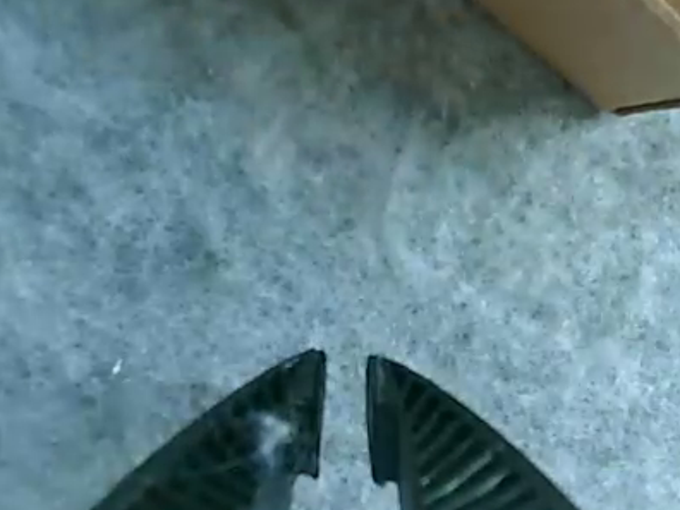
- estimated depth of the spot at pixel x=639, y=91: 0.138 meters
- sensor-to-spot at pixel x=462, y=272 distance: 0.143 meters
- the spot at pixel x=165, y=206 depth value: 0.128 meters
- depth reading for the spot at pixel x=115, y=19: 0.123 meters
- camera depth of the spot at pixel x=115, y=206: 0.126 meters
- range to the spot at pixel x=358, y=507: 0.141 meters
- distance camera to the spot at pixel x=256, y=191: 0.132 meters
